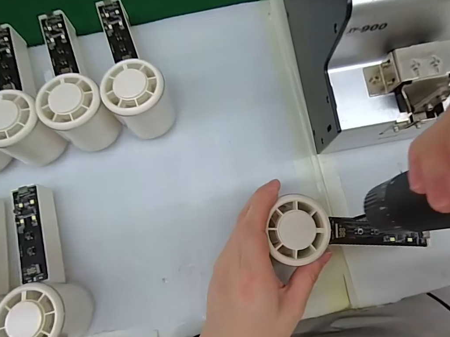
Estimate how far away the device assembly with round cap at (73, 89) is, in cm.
31.0
